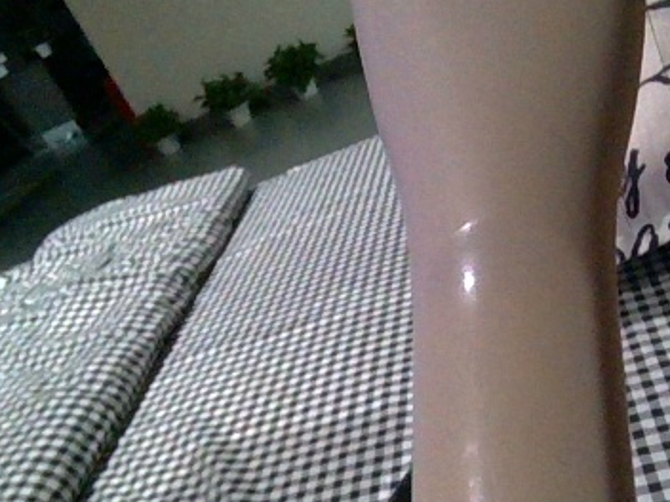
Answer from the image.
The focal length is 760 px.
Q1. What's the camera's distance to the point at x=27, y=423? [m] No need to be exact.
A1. Roughly 1.04 m.

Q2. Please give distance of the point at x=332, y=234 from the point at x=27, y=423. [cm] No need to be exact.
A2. Roughly 57 cm.

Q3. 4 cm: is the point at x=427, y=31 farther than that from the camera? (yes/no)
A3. Yes.

